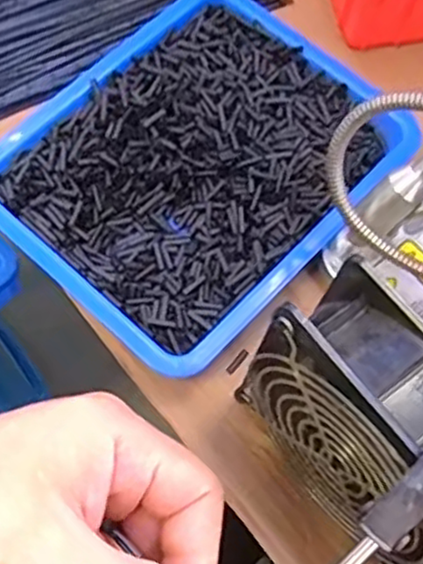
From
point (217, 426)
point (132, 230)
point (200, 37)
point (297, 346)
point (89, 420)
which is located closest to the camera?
point (89, 420)

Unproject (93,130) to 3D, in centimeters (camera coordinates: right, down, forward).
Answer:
(-6.9, -8.7, 40.5)

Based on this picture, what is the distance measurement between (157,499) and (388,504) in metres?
0.08

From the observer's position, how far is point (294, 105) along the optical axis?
417 millimetres

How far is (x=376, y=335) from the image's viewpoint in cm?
26.9

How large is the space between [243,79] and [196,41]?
43mm

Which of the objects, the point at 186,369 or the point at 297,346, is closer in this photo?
the point at 297,346

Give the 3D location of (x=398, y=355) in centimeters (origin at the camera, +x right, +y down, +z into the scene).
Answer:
(6.9, 2.7, 25.9)

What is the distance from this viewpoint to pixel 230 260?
0.38 meters

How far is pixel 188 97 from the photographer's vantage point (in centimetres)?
41.5

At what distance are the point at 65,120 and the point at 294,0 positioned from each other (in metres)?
0.19

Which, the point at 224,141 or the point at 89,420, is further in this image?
the point at 224,141

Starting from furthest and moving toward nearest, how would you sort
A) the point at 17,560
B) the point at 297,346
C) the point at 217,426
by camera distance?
1. the point at 217,426
2. the point at 297,346
3. the point at 17,560

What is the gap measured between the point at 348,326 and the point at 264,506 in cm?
11.8

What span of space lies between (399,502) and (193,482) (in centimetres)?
6.7

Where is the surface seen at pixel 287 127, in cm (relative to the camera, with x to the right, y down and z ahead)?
(4.3, -8.8, 40.9)

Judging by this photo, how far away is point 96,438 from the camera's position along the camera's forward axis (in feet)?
0.69

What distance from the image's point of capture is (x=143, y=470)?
0.707 ft

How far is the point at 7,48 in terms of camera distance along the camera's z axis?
0.45 metres

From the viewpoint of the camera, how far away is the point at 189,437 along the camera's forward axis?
356 millimetres

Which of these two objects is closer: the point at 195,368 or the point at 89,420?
the point at 89,420

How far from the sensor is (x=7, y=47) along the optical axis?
45.3 centimetres

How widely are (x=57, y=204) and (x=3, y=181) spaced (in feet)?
0.11
